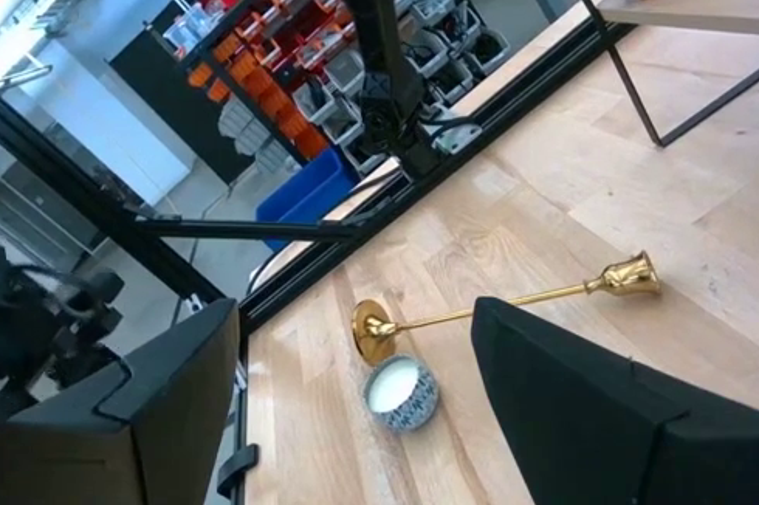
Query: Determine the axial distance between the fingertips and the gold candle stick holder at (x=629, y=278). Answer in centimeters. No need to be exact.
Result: approximately 22 cm
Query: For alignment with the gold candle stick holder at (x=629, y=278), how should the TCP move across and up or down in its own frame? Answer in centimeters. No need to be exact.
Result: right: 22 cm / down: 10 cm
